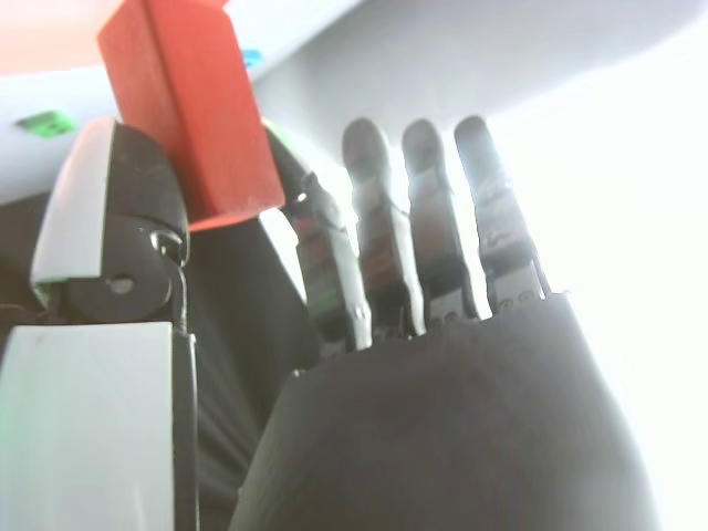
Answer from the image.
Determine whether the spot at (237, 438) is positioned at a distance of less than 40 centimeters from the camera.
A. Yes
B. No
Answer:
B
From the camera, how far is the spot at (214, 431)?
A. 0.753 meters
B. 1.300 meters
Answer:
A
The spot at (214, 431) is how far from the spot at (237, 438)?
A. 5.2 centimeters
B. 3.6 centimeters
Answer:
A
